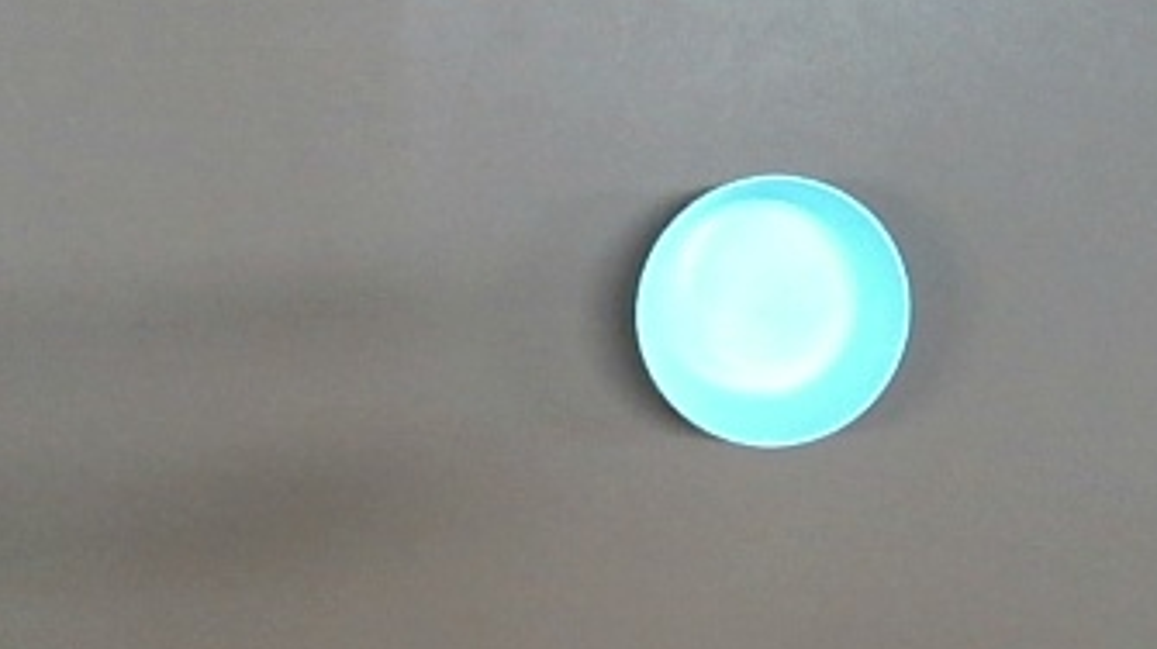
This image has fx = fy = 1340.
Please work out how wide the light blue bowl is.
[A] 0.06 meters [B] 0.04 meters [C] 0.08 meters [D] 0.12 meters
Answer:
D
